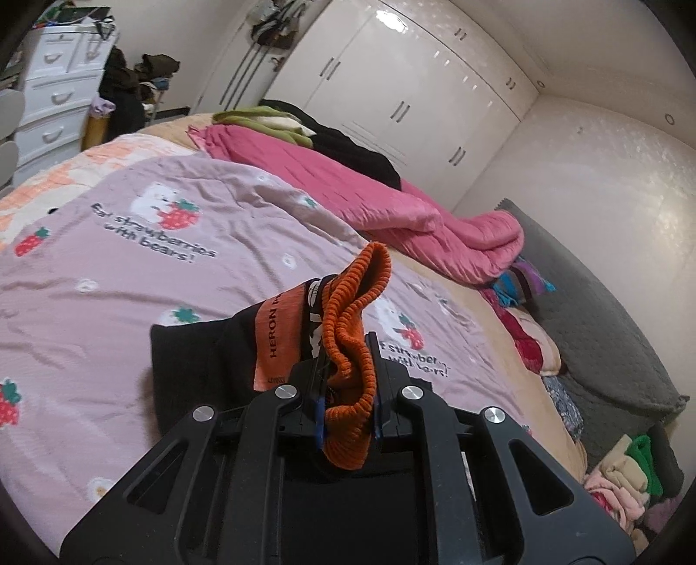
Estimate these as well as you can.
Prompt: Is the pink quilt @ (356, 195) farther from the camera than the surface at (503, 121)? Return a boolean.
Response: False

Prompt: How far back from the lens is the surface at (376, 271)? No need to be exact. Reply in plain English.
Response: Roughly 12 cm from the viewpoint.

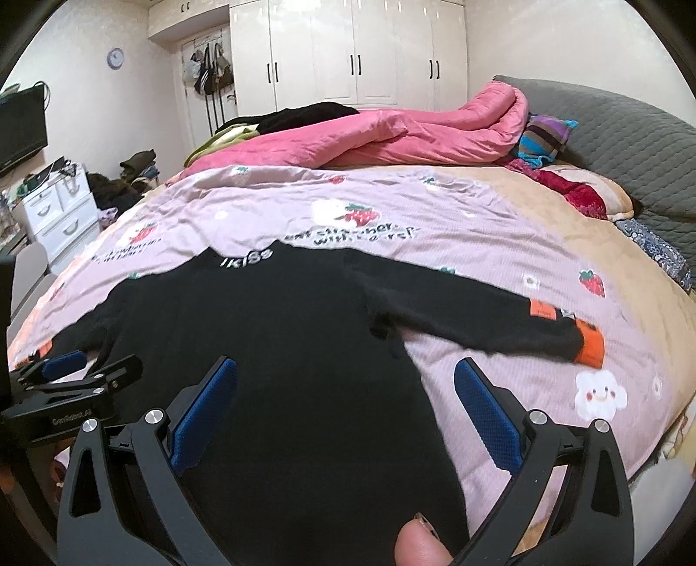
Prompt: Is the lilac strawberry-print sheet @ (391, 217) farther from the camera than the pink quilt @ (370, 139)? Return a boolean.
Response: False

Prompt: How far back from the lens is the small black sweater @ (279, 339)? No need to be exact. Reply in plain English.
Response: Roughly 29 cm from the viewpoint.

